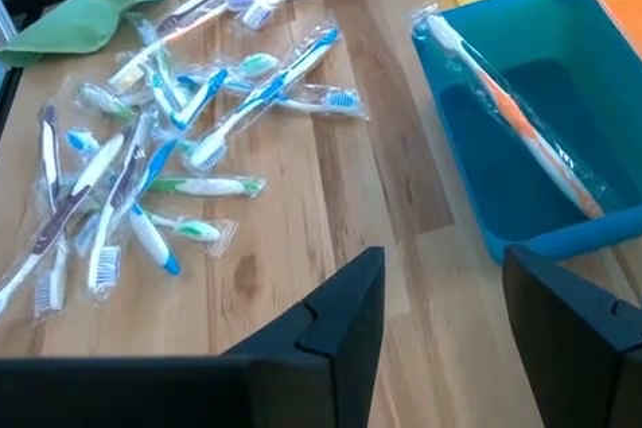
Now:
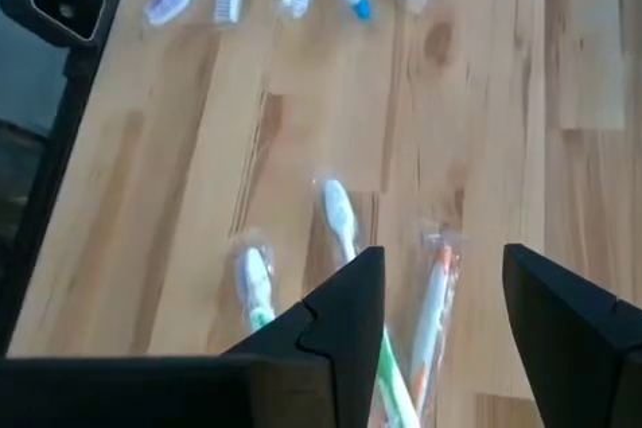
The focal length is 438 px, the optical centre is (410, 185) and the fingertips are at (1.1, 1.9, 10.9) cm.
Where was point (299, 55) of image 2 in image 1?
[120, 325]
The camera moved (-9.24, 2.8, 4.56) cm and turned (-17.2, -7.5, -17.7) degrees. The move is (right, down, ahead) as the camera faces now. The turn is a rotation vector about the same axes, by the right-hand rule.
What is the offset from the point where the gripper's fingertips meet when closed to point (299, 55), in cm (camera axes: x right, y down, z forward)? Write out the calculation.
Same point in image 1: (120, 325)
Lens distortion: small
With the camera's turn undone = (120, 325) rotated by (17.2, 7.5, 17.7) degrees = (194, 109)
Disparity in x = 194 - 299 = -105 px
Pixels from centre = 194 - 410 = -216 px
Depth = (focal length * move right - pixels from centre * move ahead) / disparity = (438 * (-9.24) - (-216) * 4.56) / (-105) = (-4047.12 - (-984.96)) / (-105) = -3062.16 / (-105) = 29.2 cm
Right of the camera = (x - centre x) * depth / focal length = (299 - 410) * 29.2 / 438 = -7.4 cm
Down from the camera = (y - centre y) * depth / focal length = (55 - 185) * 29.2 / 438 = -8.7 cm
Offset = (right, down, depth) - fingertips = (-7.4, -8.7, 29.2) - (1.1, 1.9, 10.9) = (-8.5, -10.6, 18.3) cm
Would closing now pinch that exact spot? no
